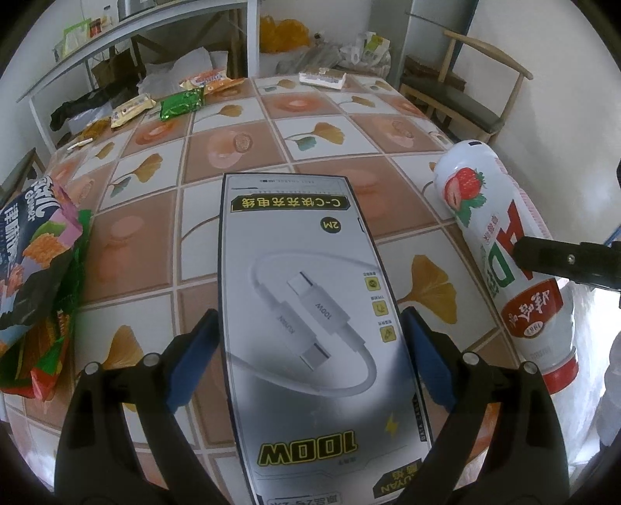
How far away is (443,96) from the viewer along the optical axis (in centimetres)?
65.1

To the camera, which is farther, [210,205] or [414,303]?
[210,205]

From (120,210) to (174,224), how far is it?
7.2cm

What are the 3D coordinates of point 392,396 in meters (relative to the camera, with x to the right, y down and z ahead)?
(0.033, 0.061, 0.080)

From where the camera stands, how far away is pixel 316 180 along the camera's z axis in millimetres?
144

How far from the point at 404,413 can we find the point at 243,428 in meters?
0.064

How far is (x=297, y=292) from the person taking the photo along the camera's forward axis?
100 mm

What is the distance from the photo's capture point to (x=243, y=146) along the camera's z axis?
219 mm

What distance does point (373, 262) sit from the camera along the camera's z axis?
0.116 m

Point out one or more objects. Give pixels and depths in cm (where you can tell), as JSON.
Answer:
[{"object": "grey cable box", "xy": [311, 311]}, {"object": "flat carton", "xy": [322, 78], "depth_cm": 33.0}, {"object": "tiled table", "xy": [200, 199], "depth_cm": 17.3}]

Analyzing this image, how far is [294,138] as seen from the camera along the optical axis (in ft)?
0.762

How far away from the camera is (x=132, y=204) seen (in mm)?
167

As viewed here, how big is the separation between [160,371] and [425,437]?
108mm

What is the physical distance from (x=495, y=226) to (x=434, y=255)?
5.1 cm

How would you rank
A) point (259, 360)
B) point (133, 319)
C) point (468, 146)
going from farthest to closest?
point (468, 146), point (133, 319), point (259, 360)

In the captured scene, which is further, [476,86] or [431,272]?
[476,86]

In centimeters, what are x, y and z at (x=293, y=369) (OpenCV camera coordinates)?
(-0.7, 4.7, 8.3)

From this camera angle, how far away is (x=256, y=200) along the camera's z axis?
12.6cm
